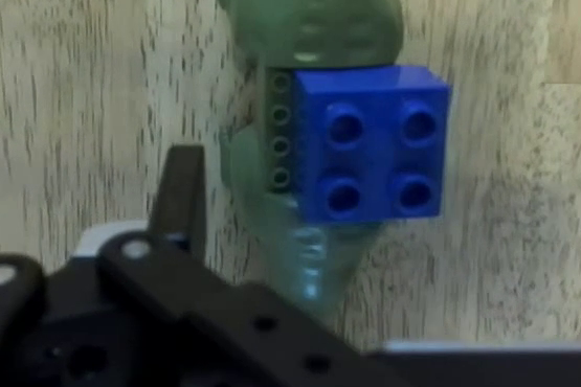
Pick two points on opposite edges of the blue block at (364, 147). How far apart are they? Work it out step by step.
Actual size ≈ 3.5 cm
Edge pixels: (364, 68), (364, 222)
Size in the image = 222 − 68 = 154 px
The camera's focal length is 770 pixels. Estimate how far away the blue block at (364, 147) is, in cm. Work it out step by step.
Depth = focal length × actual size ÷ size in the image = 770 × 3.5 ÷ 154 = 17.5 cm
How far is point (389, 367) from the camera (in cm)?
9.0
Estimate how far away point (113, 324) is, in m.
0.11
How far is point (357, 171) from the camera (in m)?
0.17
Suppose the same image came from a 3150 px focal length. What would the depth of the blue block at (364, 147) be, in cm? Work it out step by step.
Depth = focal length × actual size ÷ size in the image = 3150 × 3.5 ÷ 154 = 71.6 cm
